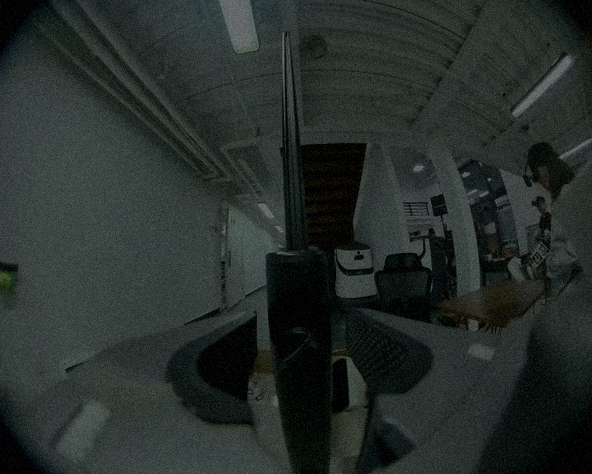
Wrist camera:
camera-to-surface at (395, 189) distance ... 1.57 m
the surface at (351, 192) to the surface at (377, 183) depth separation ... 0.62 m
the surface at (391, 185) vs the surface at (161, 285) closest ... the surface at (161, 285)
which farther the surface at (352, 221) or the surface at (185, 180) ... the surface at (352, 221)
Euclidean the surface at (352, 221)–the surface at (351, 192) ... 0.67 m
